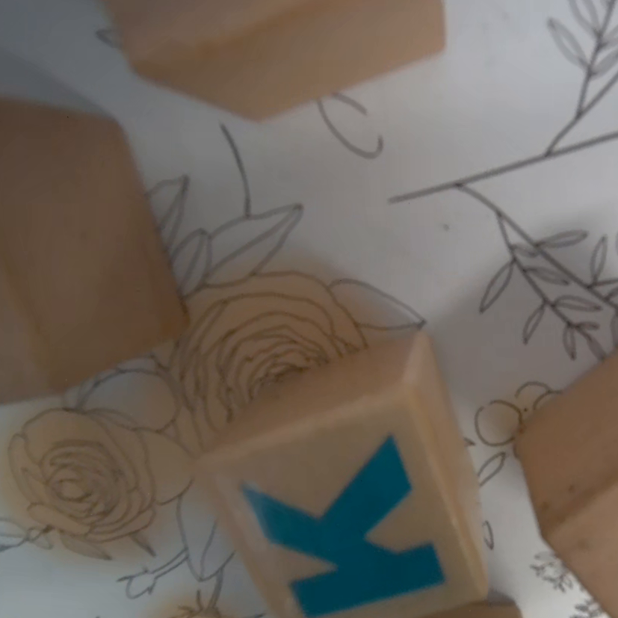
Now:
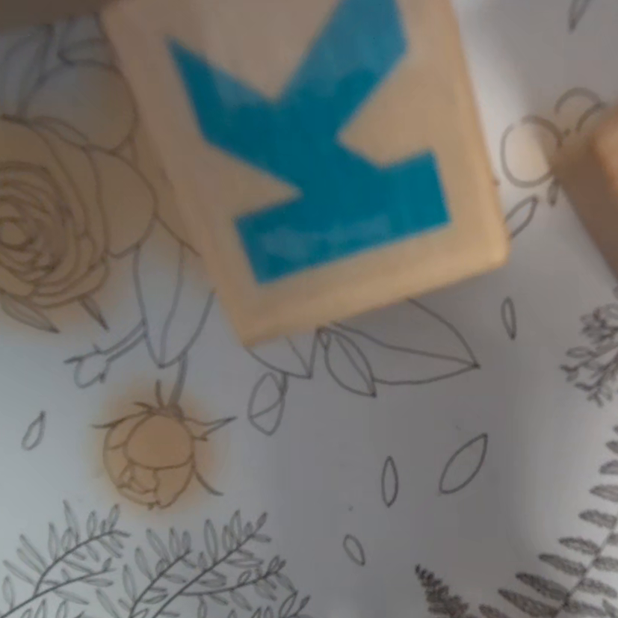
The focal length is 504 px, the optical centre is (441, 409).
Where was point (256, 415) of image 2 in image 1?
hidden
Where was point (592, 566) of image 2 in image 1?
out of view
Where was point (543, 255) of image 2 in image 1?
[512, 492]
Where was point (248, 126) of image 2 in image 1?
[299, 531]
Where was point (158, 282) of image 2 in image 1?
[198, 520]
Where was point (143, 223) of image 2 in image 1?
[184, 479]
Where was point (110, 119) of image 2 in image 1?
[156, 409]
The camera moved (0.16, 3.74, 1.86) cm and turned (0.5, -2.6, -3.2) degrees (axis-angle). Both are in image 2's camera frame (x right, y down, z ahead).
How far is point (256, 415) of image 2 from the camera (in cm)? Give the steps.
Match in image 1: hidden, so can't triangulate
Depth ≈ 8.7 cm
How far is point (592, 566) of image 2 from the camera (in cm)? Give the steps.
Match in image 1: out of view, so can't triangulate
Depth ≈ 9.2 cm
